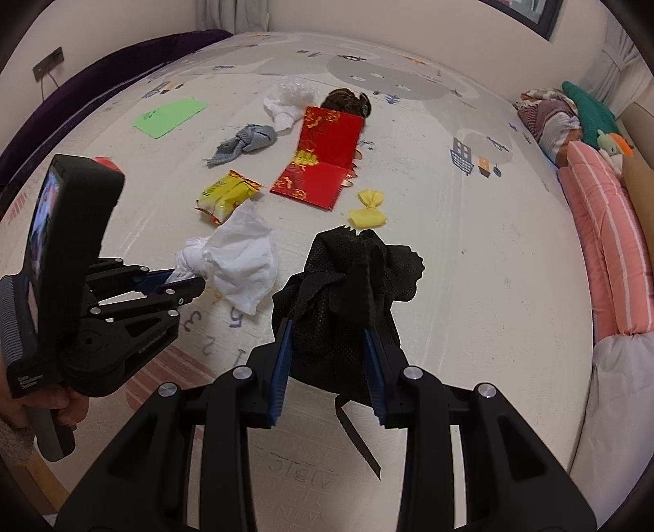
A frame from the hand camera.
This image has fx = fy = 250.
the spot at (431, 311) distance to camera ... 26 centimetres
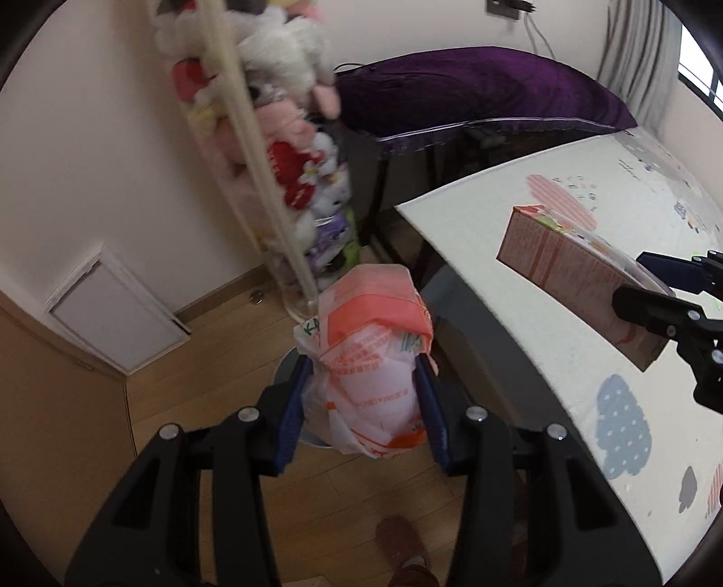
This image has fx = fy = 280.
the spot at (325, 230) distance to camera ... 58 centimetres
